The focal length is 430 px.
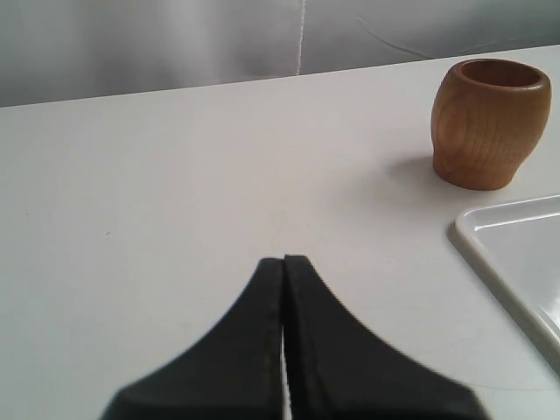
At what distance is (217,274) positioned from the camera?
36.3 cm

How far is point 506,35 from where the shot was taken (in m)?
0.747

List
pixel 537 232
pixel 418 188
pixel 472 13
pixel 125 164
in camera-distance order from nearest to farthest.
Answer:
pixel 537 232 → pixel 418 188 → pixel 125 164 → pixel 472 13

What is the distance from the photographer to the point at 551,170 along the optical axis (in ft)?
1.374

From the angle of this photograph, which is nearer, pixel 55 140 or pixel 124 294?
pixel 124 294

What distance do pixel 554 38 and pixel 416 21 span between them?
273 mm

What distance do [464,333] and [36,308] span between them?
33.9 cm

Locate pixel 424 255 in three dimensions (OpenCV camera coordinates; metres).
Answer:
(0.118, 0.052, 0.349)

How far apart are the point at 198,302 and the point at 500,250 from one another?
242 millimetres

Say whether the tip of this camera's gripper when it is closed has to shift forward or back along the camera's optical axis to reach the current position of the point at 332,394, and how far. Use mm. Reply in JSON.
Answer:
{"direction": "back", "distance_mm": 65}

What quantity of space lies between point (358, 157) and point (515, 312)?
22.0cm

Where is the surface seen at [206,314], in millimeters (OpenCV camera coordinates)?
(-56, 96, 336)

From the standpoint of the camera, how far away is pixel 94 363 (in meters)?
0.324

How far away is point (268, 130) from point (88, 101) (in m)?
0.283

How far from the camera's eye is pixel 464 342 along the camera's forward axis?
28.9 centimetres

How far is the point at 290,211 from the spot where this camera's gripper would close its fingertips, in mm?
291

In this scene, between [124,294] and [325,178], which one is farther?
[325,178]

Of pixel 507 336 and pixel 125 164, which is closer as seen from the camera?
pixel 507 336

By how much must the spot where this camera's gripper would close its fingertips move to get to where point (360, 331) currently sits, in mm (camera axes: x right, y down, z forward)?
(13, -7, -43)

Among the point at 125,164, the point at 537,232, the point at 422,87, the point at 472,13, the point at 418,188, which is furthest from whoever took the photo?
the point at 472,13

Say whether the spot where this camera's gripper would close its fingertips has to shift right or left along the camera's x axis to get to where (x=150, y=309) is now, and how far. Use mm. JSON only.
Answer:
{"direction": "left", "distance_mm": 105}

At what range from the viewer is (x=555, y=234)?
349 mm

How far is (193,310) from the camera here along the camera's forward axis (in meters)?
0.341

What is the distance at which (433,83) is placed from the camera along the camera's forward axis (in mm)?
602

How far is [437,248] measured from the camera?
0.354 metres

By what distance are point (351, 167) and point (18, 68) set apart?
1.696 feet

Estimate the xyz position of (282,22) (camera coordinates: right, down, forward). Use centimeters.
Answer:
(0.6, -25.0, 64.3)
